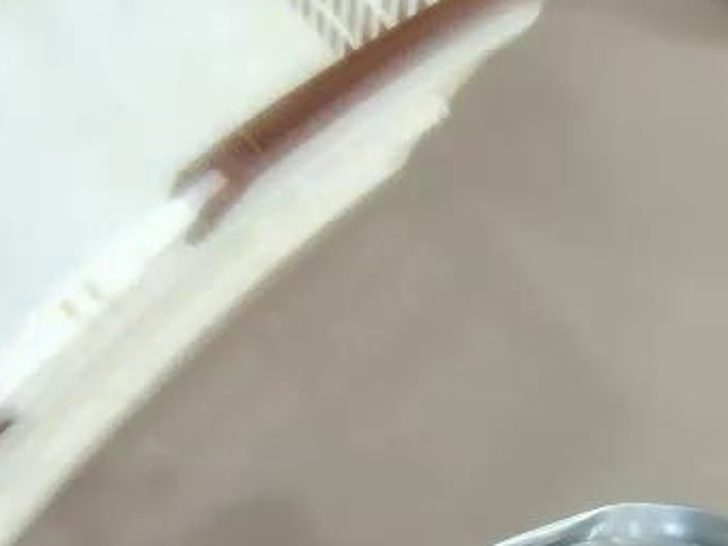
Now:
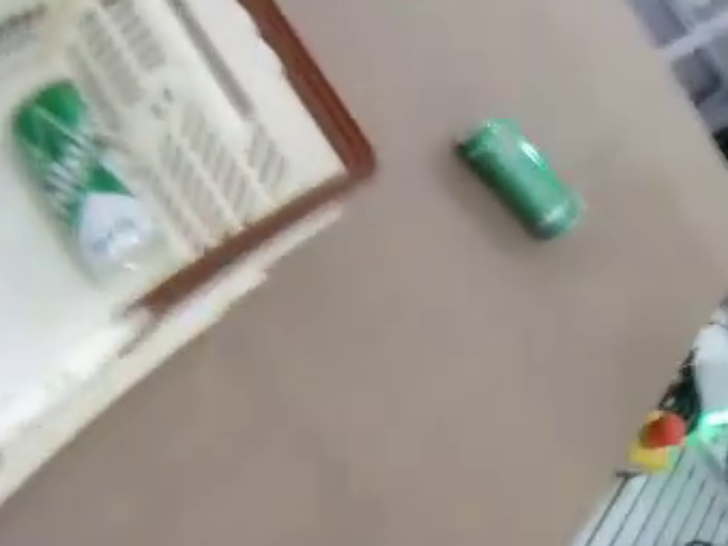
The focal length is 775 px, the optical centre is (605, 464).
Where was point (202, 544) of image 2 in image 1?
[385, 450]
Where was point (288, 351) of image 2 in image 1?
[498, 204]
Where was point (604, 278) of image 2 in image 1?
out of view
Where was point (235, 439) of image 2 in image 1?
[428, 317]
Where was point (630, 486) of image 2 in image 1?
out of view
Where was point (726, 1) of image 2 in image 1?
out of view
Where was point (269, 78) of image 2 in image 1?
out of view
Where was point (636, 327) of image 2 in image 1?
out of view
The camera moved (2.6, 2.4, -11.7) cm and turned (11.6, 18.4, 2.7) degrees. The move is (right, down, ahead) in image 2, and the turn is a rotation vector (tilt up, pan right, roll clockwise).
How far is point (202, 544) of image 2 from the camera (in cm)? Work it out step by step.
Same point in image 1: (385, 450)
Lens distortion: too large to triangulate
Depth by eye ~ 44.2 cm
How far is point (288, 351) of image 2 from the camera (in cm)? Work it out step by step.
Same point in image 1: (498, 204)
Lens distortion: too large to triangulate
Depth by eye ~ 51.7 cm
